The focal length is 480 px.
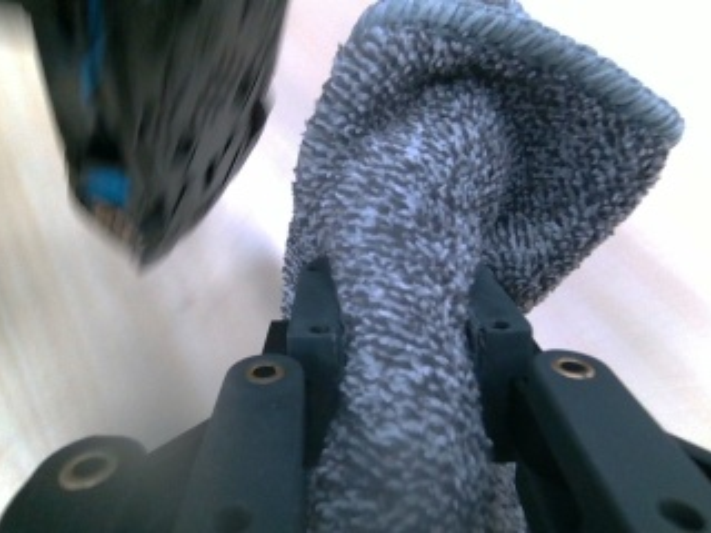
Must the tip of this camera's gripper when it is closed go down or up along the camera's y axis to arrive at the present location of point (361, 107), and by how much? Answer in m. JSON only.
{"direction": "up", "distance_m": 0.035}

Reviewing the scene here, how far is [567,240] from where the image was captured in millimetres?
98

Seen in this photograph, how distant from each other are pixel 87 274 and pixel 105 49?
0.14 m

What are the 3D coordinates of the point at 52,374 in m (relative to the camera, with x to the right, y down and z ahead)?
(-0.114, 0.041, 0.179)

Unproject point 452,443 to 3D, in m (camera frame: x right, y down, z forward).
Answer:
(0.014, 0.025, 0.069)

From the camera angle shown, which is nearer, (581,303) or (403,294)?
(403,294)

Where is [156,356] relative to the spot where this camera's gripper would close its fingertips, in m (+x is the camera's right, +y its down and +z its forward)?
(-0.082, 0.028, 0.070)

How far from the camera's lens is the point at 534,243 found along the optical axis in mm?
99

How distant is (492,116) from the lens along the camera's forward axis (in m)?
0.09

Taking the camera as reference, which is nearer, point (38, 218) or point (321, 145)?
point (321, 145)

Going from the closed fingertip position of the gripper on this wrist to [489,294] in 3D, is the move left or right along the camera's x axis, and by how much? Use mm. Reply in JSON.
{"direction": "right", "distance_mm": 17}

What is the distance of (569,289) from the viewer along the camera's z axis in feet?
0.64

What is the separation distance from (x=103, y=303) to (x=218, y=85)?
0.12 metres

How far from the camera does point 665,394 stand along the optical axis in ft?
0.57

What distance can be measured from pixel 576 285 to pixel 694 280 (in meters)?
0.05

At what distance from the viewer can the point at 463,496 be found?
0.07 m

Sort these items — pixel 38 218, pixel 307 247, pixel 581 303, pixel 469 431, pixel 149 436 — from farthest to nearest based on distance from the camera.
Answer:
pixel 38 218
pixel 581 303
pixel 149 436
pixel 307 247
pixel 469 431

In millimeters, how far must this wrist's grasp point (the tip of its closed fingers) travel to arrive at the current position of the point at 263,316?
90

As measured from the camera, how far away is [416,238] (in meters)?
0.08

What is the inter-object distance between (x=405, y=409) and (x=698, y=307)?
17.7 cm

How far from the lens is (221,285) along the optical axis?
19.8 cm

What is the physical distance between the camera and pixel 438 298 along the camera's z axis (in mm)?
79

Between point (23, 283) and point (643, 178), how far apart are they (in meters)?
0.22

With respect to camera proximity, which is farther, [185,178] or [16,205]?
[16,205]

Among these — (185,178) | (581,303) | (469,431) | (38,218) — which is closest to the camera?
(469,431)

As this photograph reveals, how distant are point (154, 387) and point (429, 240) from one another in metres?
0.14

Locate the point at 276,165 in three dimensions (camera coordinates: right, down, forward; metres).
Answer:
(-0.038, -0.048, 0.229)
